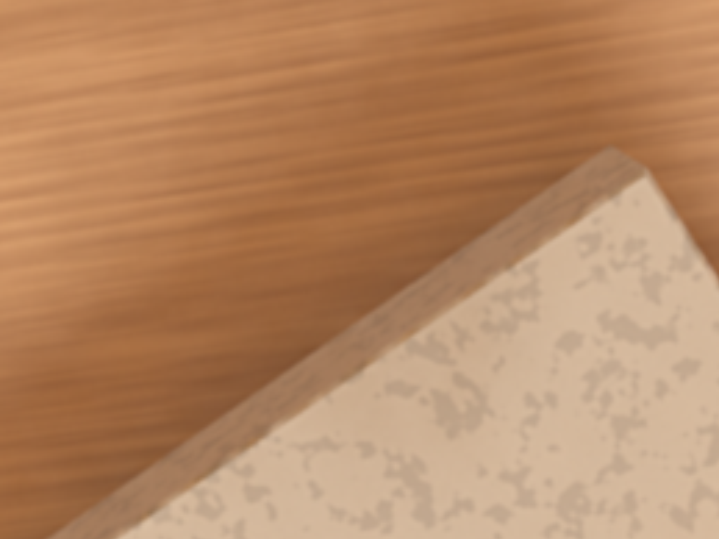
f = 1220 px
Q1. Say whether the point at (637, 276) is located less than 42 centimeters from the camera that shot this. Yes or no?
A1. yes

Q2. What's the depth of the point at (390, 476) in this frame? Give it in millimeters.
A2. The depth is 187 millimeters.

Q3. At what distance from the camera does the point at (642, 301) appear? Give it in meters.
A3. Roughly 0.180 meters.

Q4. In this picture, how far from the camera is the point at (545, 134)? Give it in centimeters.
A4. 21.7 centimeters, roughly.

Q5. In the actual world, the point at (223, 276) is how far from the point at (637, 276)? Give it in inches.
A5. That's roughly 3.1 inches.

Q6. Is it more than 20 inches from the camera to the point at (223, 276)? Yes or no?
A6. no

